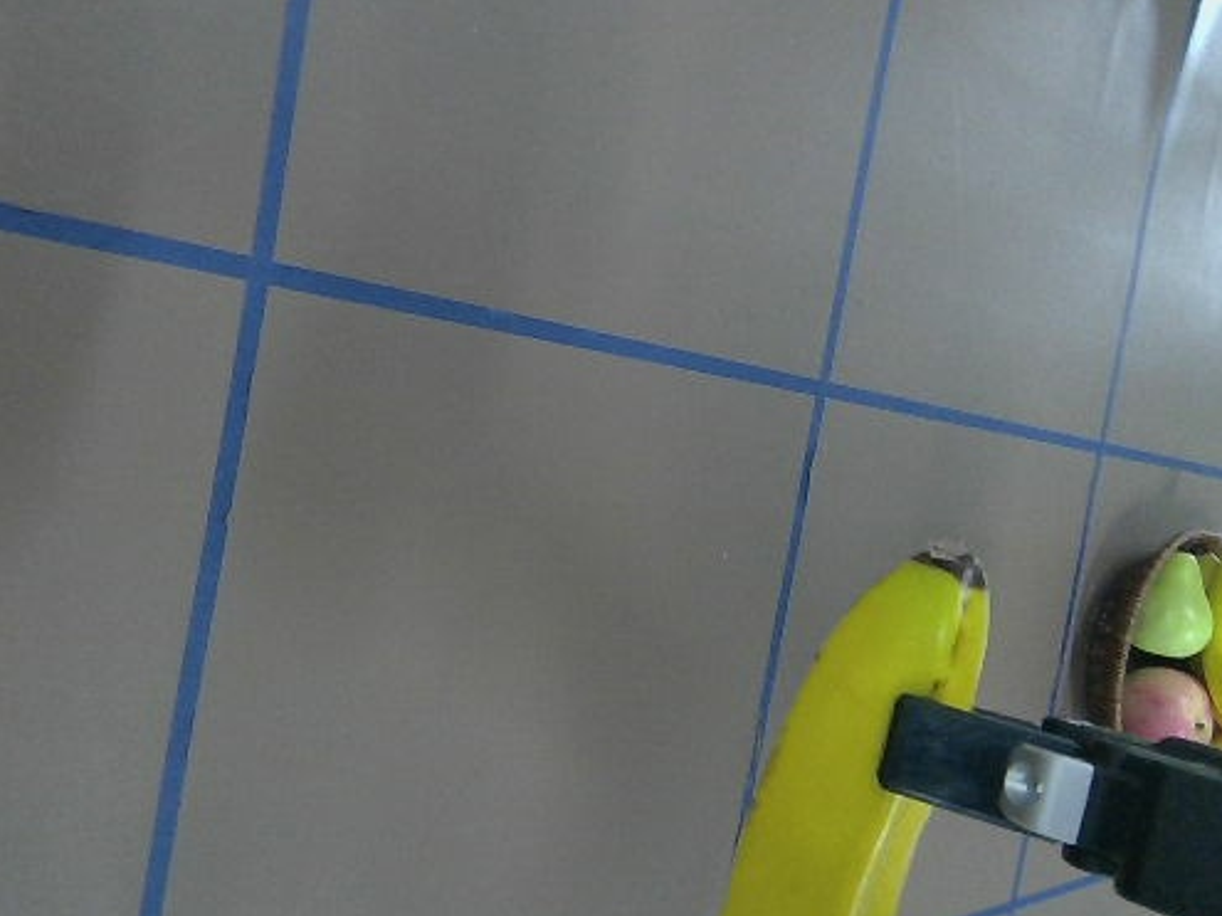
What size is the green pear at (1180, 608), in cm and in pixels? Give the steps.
True size ≈ 8.8 cm
Edge pixels: (1165, 654), (1197, 558)
Size in the image = √((1197 - 1165)² + (654 - 558)²) = 101 px
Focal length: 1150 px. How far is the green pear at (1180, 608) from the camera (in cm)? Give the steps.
Distance from the camera = focal length × true size / size in the image = 1150 × 8.8 / 101 = 100.2 cm
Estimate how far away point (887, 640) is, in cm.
26.1
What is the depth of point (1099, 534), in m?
0.974
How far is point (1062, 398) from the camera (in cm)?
90.2
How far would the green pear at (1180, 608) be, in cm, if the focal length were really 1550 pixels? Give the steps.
Distance from the camera = focal length × true size / size in the image = 1550 × 8.8 / 101 = 135.0 cm
